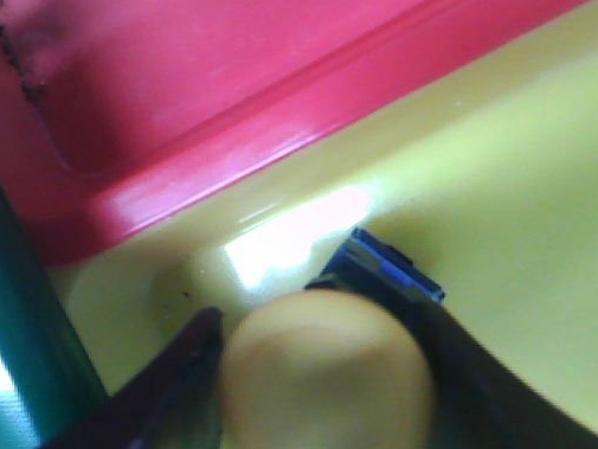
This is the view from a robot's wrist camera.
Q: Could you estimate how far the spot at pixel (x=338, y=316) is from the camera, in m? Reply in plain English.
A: Seen from the camera, the spot at pixel (x=338, y=316) lies at a depth of 0.102 m.
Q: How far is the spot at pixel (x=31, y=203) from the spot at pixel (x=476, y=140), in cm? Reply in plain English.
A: From the spot at pixel (x=31, y=203) to the spot at pixel (x=476, y=140) it is 12.7 cm.
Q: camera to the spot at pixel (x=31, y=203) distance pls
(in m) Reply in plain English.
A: The depth of the spot at pixel (x=31, y=203) is 0.158 m.
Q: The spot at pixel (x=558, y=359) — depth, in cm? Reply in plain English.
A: From the lens, the spot at pixel (x=558, y=359) is about 17.4 cm away.
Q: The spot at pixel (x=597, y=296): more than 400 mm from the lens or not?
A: No.
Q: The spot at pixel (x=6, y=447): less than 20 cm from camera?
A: Yes.
